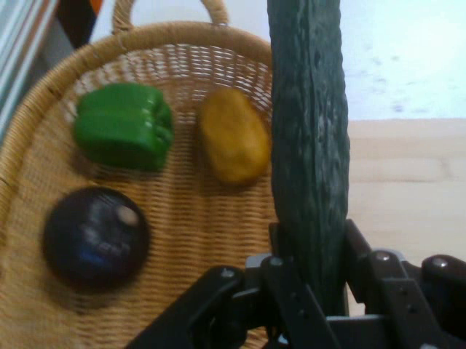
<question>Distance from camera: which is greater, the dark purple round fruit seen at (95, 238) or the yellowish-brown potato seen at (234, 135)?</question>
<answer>The yellowish-brown potato</answer>
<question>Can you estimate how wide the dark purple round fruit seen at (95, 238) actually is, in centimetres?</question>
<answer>7.7 centimetres</answer>
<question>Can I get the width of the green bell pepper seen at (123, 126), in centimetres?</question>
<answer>8.4 centimetres</answer>
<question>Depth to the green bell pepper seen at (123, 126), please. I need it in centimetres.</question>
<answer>36.9 centimetres</answer>
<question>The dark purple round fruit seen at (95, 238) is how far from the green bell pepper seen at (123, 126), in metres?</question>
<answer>0.102 metres</answer>
